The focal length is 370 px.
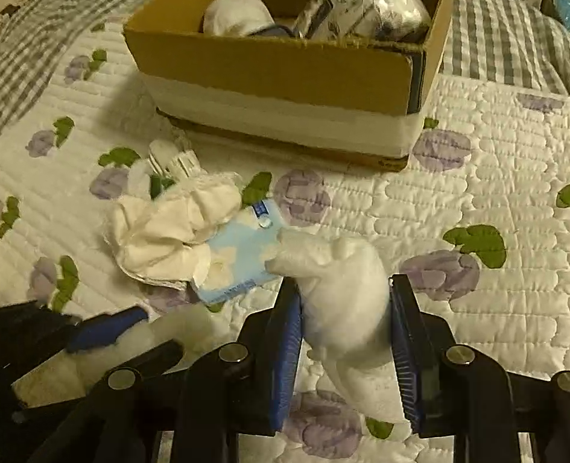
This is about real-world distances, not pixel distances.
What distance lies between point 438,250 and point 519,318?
73 millimetres

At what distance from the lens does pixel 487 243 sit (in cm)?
21.8

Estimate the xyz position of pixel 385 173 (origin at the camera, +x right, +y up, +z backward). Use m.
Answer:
(0.078, 0.045, -0.279)

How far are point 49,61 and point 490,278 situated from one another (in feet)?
1.903

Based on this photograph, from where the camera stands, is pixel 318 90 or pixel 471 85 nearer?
pixel 318 90

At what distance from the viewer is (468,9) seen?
354 millimetres

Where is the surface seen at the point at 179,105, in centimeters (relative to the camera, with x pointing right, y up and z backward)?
(-9.0, 10.1, -28.7)

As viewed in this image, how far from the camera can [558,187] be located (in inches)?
8.72

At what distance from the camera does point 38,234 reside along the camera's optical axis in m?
0.280

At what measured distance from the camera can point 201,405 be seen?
64 millimetres

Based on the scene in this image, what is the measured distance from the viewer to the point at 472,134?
0.278 m

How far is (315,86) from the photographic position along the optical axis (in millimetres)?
218

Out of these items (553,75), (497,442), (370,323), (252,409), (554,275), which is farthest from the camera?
(553,75)

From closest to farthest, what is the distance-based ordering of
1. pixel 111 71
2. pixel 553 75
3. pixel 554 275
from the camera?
pixel 554 275 → pixel 553 75 → pixel 111 71

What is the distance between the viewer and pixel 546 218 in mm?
209

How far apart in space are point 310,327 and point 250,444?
13.8cm

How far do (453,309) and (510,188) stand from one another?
0.369 ft

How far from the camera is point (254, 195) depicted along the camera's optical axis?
0.950 ft

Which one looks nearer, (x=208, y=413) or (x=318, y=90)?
(x=208, y=413)

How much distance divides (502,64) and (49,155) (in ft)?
1.631

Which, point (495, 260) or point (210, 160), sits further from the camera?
point (210, 160)

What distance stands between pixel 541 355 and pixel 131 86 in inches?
17.35

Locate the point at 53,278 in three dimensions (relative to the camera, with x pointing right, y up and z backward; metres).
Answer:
(-0.194, -0.044, -0.265)
